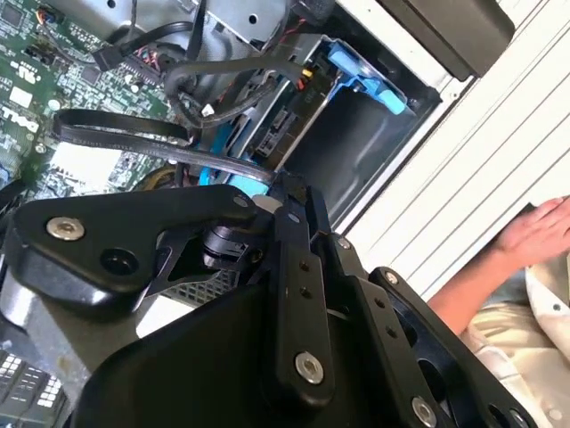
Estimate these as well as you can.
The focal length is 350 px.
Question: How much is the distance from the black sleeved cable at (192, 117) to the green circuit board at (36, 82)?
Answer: 7.2 in

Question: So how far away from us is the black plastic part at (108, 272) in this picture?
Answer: 2.6 in

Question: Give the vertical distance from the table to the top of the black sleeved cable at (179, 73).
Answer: 7.0 in

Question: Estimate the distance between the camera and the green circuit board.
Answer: 10.8 in

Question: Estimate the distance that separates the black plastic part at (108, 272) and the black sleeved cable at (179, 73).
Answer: 3.9 in

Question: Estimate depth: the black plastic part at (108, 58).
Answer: 10.0 in

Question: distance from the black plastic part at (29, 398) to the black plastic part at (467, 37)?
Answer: 16.4 in

